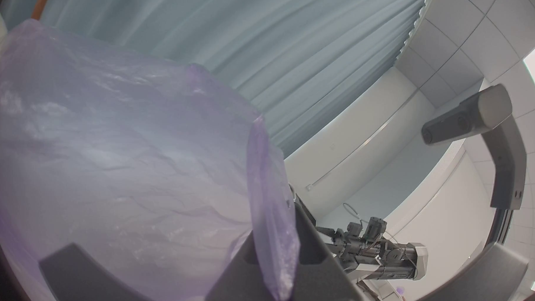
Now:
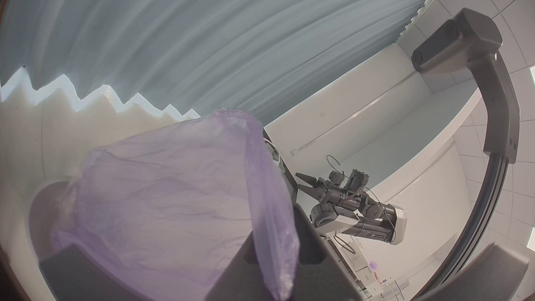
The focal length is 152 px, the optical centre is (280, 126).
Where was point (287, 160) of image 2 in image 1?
[302, 196]
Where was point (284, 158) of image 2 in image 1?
[299, 194]
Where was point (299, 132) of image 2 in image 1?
[312, 167]
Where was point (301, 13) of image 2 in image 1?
[304, 69]
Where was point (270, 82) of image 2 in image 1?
[282, 127]
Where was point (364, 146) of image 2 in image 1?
[377, 172]
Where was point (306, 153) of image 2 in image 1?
[321, 186]
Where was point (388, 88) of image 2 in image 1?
[393, 112]
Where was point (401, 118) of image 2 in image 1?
[410, 139]
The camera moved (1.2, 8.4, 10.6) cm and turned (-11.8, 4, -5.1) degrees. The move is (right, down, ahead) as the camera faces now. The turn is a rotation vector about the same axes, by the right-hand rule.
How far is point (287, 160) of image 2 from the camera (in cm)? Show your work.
In image 1: (302, 196)
Lens distortion: small
Corrected for the turn = (302, 196) rotated by (11.8, -4, 5.1) degrees = (286, 162)
Shift in y = 162 - 160 = 2 px, too small to triangulate
Depth ≈ 227.0 cm
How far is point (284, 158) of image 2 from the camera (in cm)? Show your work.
In image 1: (299, 194)
Lens distortion: small
Corrected for the turn = (299, 194) rotated by (11.8, -4, 5.1) degrees = (283, 160)
Shift in y = 160 - 158 = 2 px, too small to triangulate
Depth ≈ 227.2 cm
